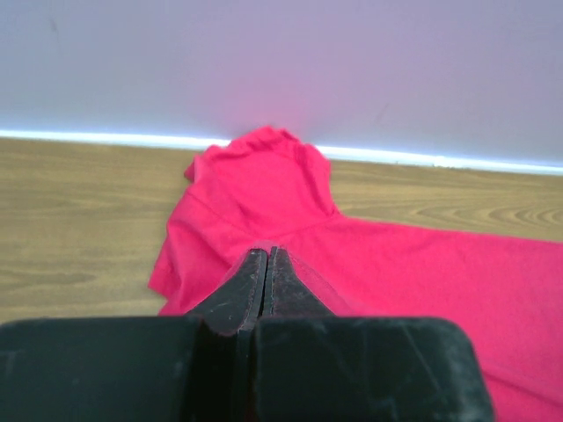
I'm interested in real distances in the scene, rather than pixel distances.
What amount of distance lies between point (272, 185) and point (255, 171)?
2.4cm

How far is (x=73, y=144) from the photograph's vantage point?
0.37 meters

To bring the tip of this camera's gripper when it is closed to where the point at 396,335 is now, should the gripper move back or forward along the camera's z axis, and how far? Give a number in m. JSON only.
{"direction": "back", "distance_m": 0.117}

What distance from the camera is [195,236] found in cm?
32.0

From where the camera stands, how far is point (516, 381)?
32.5cm

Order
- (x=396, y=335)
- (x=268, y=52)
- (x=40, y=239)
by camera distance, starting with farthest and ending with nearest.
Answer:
(x=40, y=239) > (x=268, y=52) > (x=396, y=335)

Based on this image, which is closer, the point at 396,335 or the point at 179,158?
the point at 396,335

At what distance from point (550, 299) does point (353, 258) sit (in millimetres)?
222

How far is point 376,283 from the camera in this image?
1.137 feet

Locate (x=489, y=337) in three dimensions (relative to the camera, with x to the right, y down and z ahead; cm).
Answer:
(20.5, 12.1, 34.0)

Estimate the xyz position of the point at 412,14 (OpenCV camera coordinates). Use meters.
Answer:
(0.098, -0.154, 0.260)

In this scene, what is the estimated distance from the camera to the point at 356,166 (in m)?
0.41

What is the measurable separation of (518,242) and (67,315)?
1.554ft

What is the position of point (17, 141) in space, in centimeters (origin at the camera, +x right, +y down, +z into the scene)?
(-28.4, -8.0, 36.3)

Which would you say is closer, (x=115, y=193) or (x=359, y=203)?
(x=115, y=193)

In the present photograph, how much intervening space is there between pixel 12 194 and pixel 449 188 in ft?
1.56

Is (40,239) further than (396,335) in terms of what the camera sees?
Yes

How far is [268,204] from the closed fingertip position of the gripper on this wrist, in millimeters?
215

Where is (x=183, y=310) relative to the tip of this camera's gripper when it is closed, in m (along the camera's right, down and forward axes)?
(-0.079, 0.064, 0.139)

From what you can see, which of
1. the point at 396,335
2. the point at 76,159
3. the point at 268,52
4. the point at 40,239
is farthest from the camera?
the point at 76,159

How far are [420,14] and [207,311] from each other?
0.28m

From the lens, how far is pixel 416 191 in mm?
406

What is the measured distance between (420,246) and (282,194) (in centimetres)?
16.0

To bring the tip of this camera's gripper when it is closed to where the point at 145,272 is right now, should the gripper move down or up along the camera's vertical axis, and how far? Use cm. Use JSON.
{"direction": "down", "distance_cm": 3.7}

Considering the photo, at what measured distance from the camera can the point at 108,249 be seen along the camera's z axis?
1.074ft

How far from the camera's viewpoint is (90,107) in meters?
0.34

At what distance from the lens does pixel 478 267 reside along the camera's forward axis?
1.222 feet
